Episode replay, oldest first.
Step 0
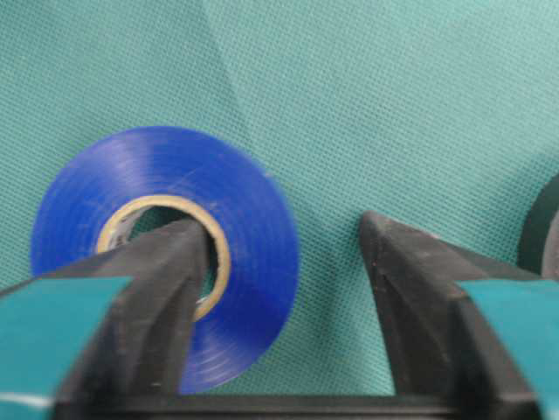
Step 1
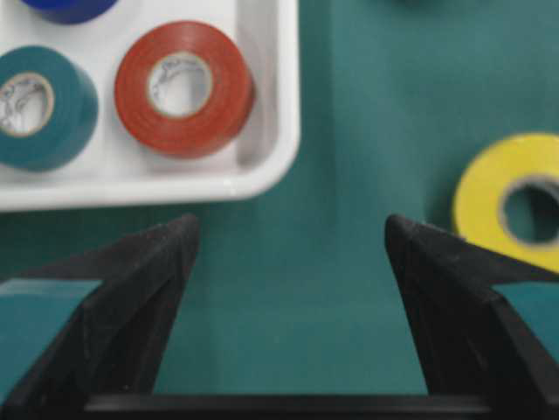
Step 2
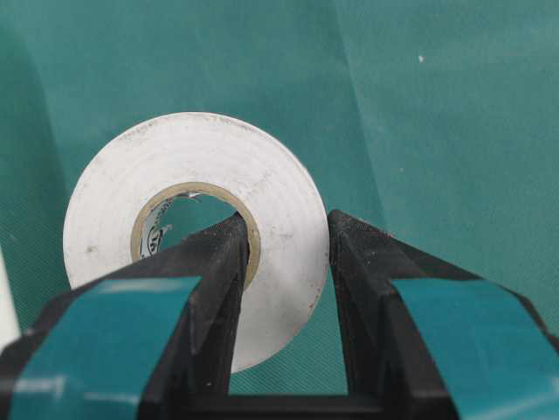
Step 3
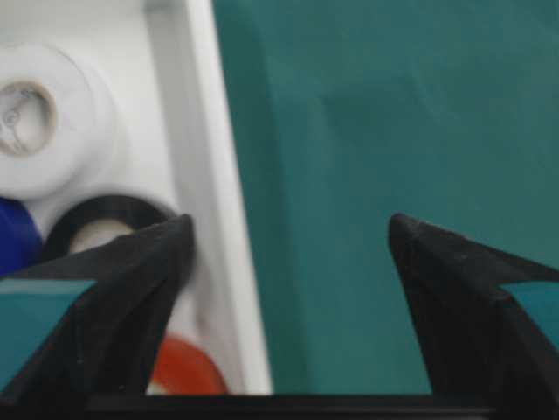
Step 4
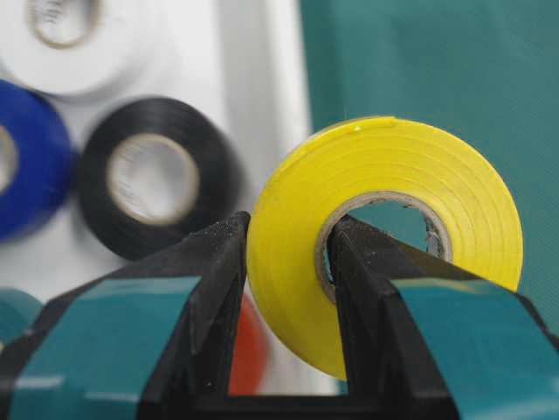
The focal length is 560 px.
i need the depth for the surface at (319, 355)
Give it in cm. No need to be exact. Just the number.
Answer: 14
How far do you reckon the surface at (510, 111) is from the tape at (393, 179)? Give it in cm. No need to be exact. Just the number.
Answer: 14
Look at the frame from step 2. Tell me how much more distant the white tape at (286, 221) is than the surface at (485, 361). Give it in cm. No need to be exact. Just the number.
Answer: 7
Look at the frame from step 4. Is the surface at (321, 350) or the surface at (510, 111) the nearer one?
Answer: surface at (321, 350)
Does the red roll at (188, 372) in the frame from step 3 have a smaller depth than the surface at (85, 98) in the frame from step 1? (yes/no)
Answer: Yes
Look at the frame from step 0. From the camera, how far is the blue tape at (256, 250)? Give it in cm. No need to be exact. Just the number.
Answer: 14
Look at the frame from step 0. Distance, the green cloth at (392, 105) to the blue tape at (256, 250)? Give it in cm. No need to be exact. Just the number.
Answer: 6
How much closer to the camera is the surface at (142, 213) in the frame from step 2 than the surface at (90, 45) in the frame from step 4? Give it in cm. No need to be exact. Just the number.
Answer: 10
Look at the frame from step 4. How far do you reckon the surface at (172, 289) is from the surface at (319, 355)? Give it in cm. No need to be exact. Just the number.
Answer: 6
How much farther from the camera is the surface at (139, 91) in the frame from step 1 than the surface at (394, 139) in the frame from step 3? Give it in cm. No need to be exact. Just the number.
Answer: 4
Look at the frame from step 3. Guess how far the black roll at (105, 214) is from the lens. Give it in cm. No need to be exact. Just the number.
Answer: 26
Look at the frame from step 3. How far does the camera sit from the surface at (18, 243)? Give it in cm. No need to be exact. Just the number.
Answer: 26
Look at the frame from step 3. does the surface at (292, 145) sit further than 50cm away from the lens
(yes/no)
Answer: No
